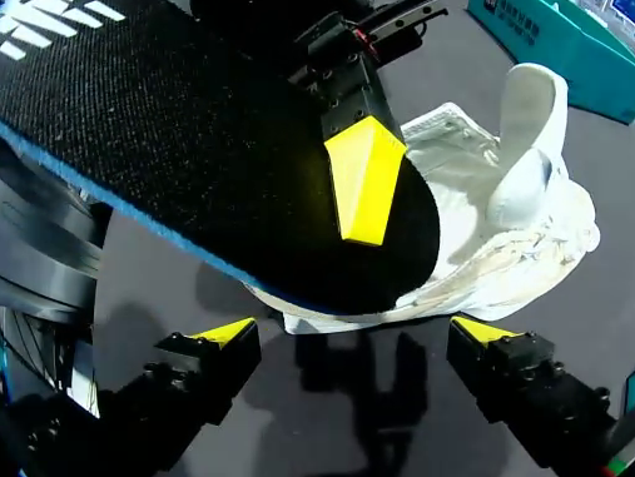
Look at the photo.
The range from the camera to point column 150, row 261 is 238 mm.
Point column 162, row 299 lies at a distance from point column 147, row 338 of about 45 mm.
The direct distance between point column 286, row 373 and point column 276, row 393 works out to 19 mm.
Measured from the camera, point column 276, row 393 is 178 mm away.
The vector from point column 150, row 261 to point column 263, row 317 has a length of 141 mm.
